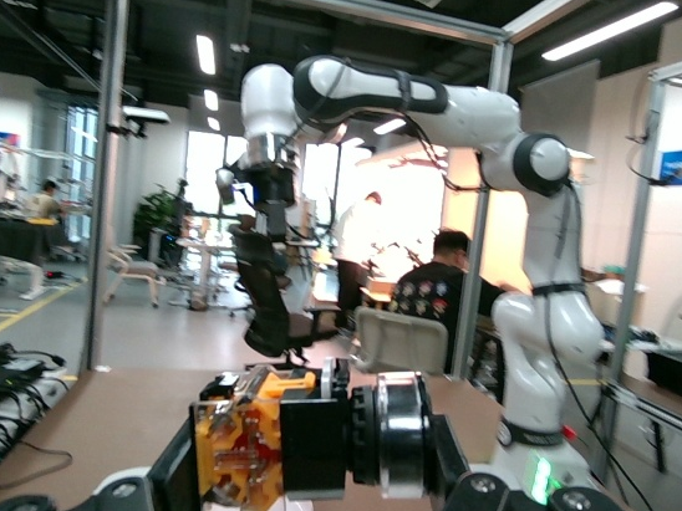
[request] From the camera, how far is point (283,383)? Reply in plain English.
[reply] Somewhere near 13.9 centimeters.
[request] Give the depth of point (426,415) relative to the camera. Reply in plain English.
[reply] The camera is 13.6 centimeters from point (426,415).
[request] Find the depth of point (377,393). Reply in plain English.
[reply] Maybe 14.0 centimeters.
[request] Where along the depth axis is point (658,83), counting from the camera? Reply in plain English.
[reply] Roughly 170.1 centimeters.
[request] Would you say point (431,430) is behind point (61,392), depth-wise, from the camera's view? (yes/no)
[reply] no
